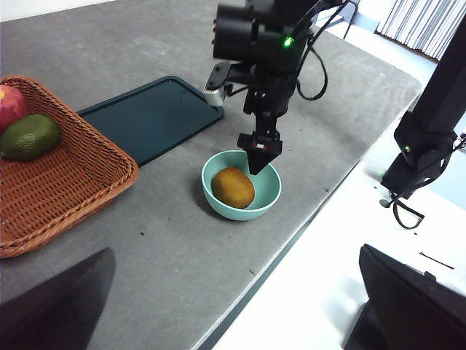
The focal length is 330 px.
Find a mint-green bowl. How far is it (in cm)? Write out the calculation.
Position in the image: (267, 182)
Edge pixels: (202, 167), (272, 203)
Size in the image = sqrt((272 - 202)^2 + (203 - 167)^2) = 79 px
True size ≈ 11.6 cm
Depth = focal length * true size / size in the image = 330 * 11.6 / 79 = 48.5 cm
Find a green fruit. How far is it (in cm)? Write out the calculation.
Position in the image: (30, 136)
Edge pixels: (19, 120), (38, 157)
Size in the image = sqrt((38 - 19)^2 + (157 - 120)^2) = 42 px
True size ≈ 5.6 cm
Depth = focal length * true size / size in the image = 330 * 5.6 / 42 = 44.0 cm
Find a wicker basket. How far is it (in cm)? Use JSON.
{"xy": [51, 192], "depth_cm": 45.6}
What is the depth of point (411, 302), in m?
0.090
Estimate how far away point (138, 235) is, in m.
0.451
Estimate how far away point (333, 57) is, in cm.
95.3
